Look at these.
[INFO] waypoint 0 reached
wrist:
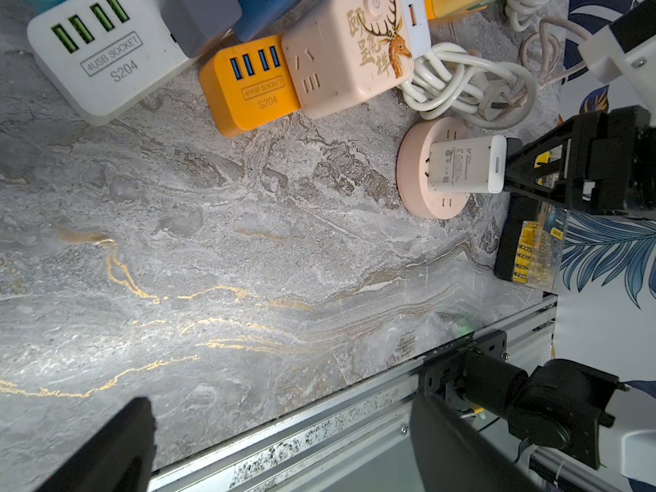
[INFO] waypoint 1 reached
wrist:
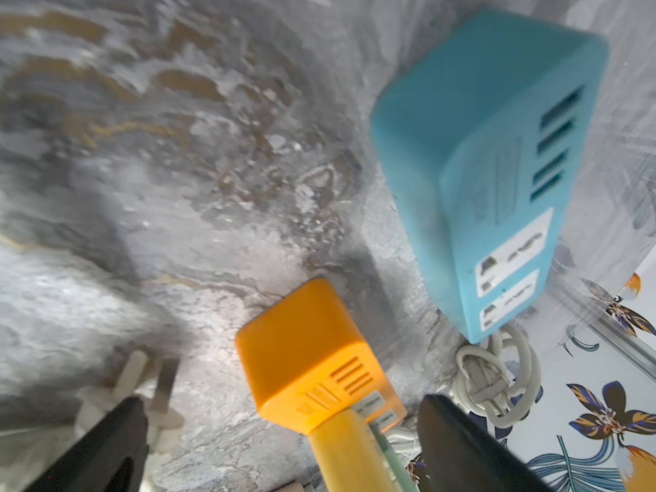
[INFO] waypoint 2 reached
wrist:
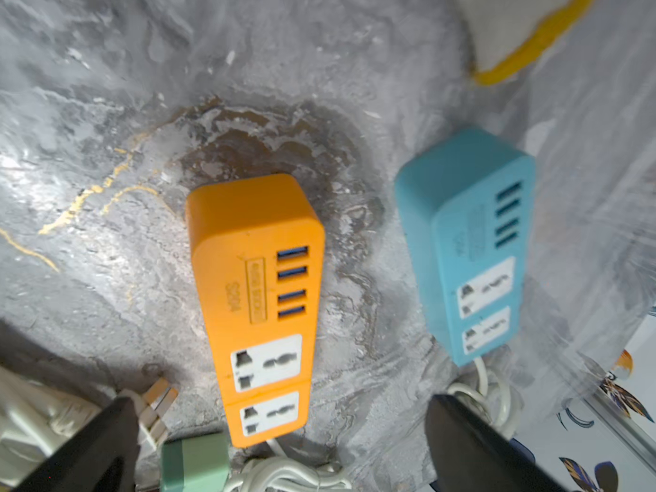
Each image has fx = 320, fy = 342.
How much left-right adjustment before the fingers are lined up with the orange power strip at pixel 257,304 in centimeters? Left: 1.2 centimetres
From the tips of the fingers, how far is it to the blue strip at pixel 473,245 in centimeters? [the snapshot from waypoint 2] 11.4 centimetres
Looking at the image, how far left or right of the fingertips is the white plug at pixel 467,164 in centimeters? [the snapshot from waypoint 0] Right: 16.9 centimetres
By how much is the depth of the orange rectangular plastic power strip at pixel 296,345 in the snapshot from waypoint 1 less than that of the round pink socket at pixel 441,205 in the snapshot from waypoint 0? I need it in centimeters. 21.7 centimetres
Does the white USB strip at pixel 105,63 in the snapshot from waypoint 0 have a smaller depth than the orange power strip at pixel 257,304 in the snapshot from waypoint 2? No
